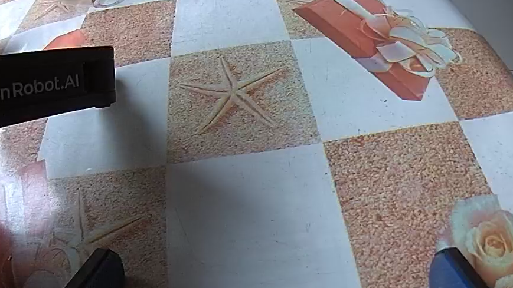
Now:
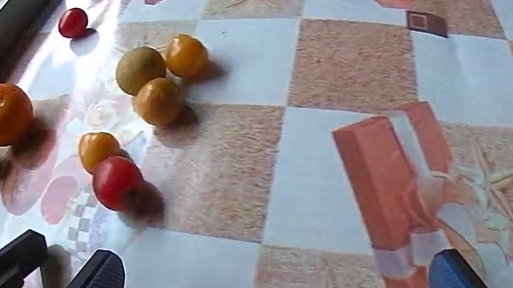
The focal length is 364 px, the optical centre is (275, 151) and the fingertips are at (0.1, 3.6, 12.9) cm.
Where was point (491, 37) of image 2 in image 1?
[153, 59]
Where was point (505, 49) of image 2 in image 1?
[164, 69]
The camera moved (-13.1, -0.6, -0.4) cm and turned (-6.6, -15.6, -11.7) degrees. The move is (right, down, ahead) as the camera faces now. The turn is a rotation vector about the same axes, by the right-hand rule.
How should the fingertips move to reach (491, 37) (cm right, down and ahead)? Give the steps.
In image 1: (153, 59)
Lens distortion: too large to triangulate
Estimated depth ≈ 18.2 cm
Right of the camera ≈ 12.9 cm
Down from the camera ≈ -6.8 cm
Offset = (right, down, depth) - fingertips = (12.9, -6.8, 18.2) - (0.1, 3.6, 12.9) = (12.8, -10.4, 5.3) cm
If I closed now, would that point be between the fingertips? no
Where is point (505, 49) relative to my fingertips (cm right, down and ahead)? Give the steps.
In image 1: (164, 69)
Lens distortion: too large to triangulate
Estimated depth ≈ 17.6 cm
Right of the camera ≈ 13.5 cm
Down from the camera ≈ -6.0 cm
Offset = (right, down, depth) - fingertips = (13.5, -6.0, 17.6) - (0.1, 3.6, 12.9) = (13.4, -9.6, 4.7) cm
If I closed now, would that point be between the fingertips? no
